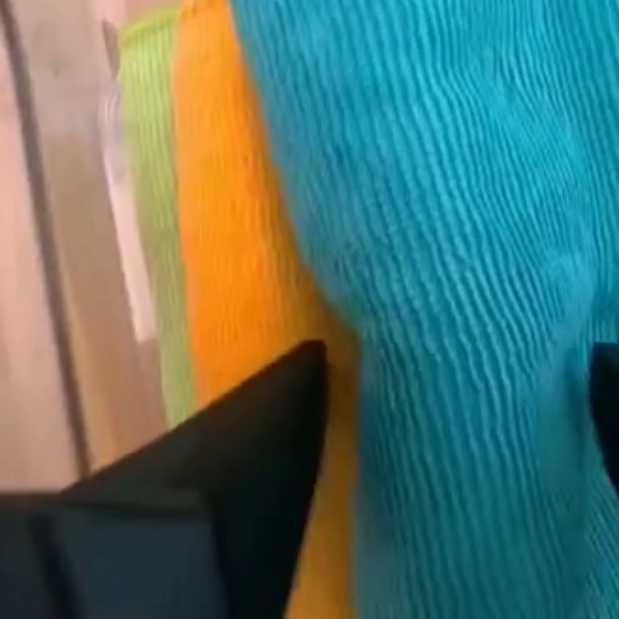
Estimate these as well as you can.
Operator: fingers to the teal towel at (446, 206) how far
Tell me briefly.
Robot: Right now, the teal towel at (446, 206) is 1.4 inches from the gripper tips.
